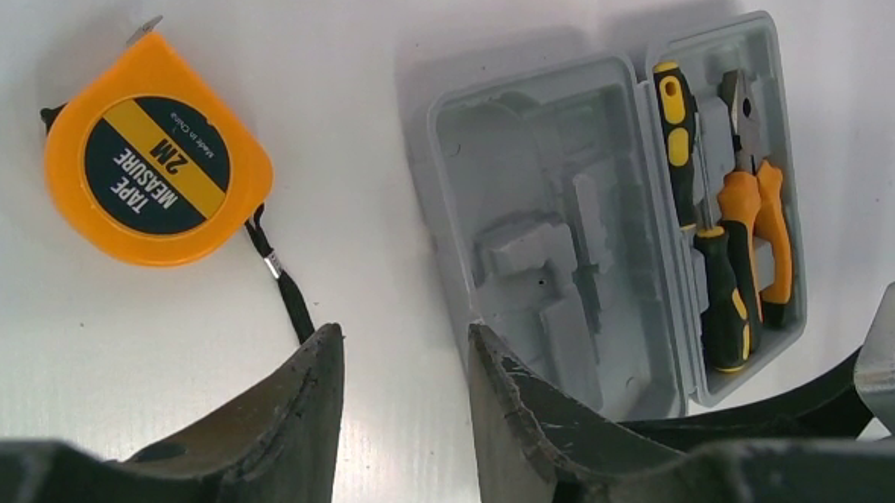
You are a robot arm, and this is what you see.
Query: If someone blew on the tape measure from the side facing away from the middle of the photo, which way would it drift in the image, right or left?
Result: right
Query: Which side edge, left or right, would the tape measure leave the frame through if it took the longest horizontal path out?
Result: right
